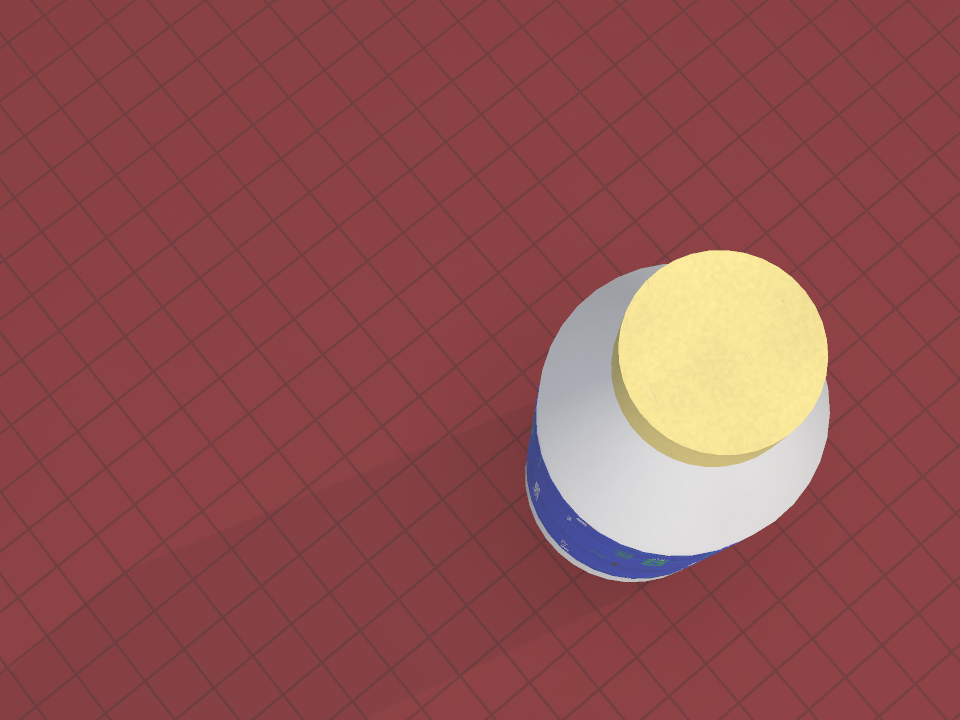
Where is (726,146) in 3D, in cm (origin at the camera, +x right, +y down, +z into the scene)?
(6.1, -5.3, 37.2)

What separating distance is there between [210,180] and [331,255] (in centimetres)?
3.6

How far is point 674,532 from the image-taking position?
24.8cm

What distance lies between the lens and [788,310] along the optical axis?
0.215 metres

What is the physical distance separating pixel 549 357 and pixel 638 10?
6.01 inches

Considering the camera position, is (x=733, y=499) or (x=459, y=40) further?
(x=459, y=40)

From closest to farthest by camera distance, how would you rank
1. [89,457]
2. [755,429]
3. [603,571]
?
[755,429]
[603,571]
[89,457]

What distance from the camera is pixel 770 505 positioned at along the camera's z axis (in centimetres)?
24.7

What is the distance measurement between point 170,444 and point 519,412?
0.084 meters

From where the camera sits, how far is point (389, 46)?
37.8 centimetres

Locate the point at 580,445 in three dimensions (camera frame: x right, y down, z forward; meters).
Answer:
(0.016, 0.014, 0.245)

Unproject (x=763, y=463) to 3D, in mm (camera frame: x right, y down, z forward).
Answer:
(44, 16, 234)

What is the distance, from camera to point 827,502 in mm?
354

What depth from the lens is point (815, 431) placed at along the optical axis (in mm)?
248

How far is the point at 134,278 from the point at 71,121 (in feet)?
0.145

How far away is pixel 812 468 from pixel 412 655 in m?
0.129

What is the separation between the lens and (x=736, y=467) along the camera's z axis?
0.231 m

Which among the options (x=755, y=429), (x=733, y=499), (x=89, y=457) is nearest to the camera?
(x=755, y=429)

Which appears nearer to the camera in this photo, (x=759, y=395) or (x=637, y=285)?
(x=759, y=395)

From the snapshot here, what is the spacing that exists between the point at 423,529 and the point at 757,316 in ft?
0.509

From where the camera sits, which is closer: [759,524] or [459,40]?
[759,524]

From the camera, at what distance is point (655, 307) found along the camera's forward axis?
21.6cm

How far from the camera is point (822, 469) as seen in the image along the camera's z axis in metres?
0.356
